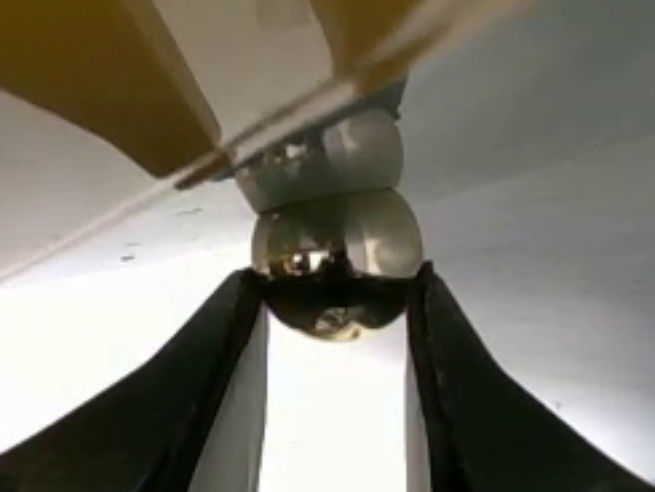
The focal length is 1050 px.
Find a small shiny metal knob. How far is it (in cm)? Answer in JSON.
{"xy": [340, 260], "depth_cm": 13.4}
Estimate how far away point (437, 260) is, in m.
0.226
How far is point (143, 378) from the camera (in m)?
0.104
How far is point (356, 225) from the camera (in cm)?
13.6
